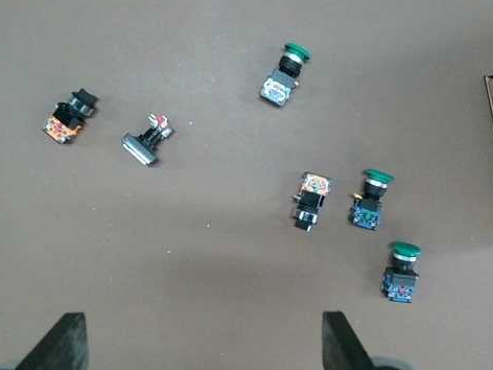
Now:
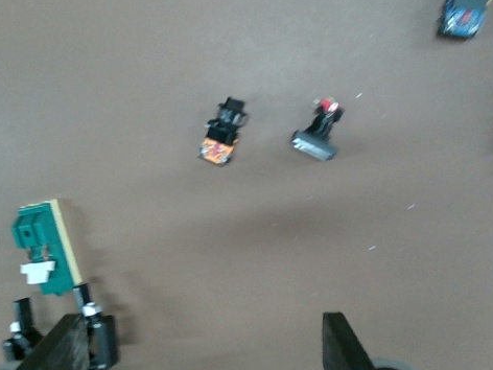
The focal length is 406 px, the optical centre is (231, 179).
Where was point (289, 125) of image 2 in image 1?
[128, 129]
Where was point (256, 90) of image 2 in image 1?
[110, 92]
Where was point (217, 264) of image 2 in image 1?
[34, 230]
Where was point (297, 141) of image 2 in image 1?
[125, 142]
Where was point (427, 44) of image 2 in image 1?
[252, 100]
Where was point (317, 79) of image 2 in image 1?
[161, 99]
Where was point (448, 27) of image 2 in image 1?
[264, 91]
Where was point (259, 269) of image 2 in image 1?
[69, 244]
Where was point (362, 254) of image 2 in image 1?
[159, 255]
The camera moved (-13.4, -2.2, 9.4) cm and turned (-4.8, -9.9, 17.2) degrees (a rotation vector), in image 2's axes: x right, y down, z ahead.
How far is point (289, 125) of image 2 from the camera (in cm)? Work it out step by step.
Same point in image 1: (128, 129)
Lens distortion: small
Corrected for the turn = (128, 129) rotated by (4.8, 9.9, -17.2) degrees = (184, 118)
Disparity in x = 184 - 289 = -105 px
Pixels from centre = 184 - 231 = -47 px
Depth = (focal length * move right - pixels from centre * move ahead) / disparity = (406 * (-13.4) - (-47) * 9.4) / (-105) = (-5440.4 - (-441.8)) / (-105) = -4998.6 / (-105) = 47.6 cm
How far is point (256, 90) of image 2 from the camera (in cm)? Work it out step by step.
Same point in image 1: (110, 92)
Lens distortion: small
Corrected for the turn = (110, 92) rotated by (4.8, 9.9, -17.2) degrees = (156, 89)
Disparity in x = 156 - 256 = -100 px
Pixels from centre = 156 - 231 = -75 px
Depth = (focal length * move right - pixels from centre * move ahead) / disparity = (406 * (-13.4) - (-75) * 9.4) / (-100) = (-5440.4 - (-705)) / (-100) = -4735.4 / (-100) = 47.4 cm
